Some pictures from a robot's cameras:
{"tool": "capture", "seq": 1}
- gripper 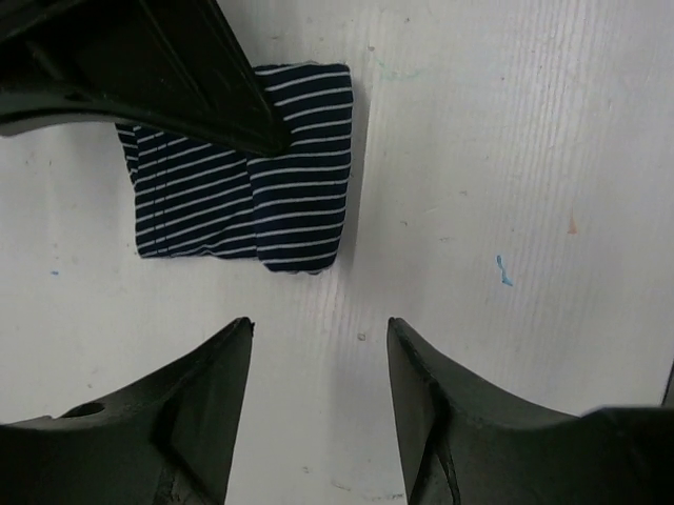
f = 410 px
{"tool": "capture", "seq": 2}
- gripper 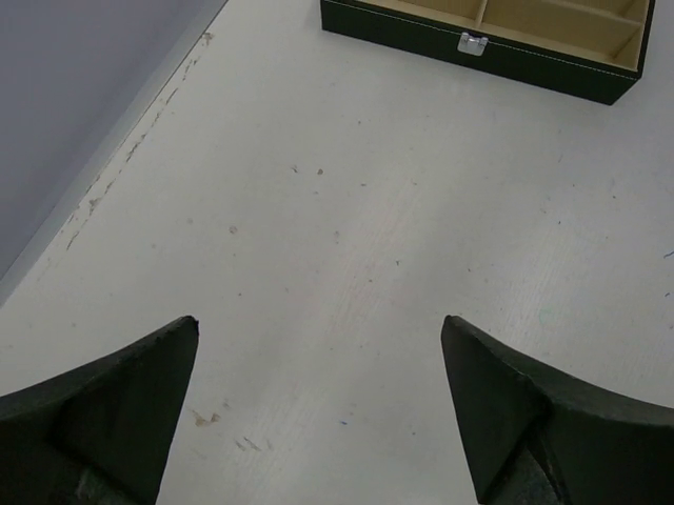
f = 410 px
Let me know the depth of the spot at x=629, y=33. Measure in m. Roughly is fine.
0.43

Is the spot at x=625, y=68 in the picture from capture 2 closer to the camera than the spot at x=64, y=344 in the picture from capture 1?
no

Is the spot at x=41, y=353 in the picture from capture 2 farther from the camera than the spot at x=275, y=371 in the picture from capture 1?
yes

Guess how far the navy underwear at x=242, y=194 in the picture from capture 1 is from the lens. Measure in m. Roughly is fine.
0.21

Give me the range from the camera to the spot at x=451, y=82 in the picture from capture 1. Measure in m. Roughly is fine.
0.19

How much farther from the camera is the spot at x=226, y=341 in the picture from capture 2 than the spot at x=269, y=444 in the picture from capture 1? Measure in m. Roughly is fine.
0.15

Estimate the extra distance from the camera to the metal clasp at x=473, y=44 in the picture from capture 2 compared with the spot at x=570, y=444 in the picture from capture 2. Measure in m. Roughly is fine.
0.36

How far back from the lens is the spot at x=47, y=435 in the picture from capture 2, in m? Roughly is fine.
0.07

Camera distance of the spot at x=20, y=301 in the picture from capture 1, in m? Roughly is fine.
0.27

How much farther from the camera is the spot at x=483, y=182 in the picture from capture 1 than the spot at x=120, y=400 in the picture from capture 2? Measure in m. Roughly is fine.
0.10

